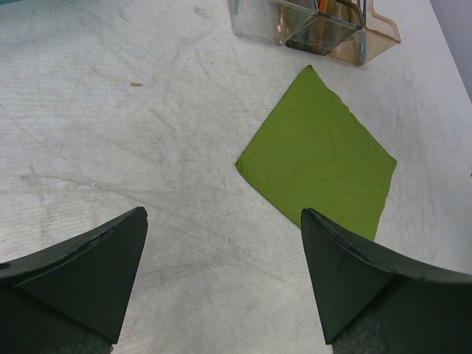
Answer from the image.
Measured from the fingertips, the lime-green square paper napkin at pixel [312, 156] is 23cm away.
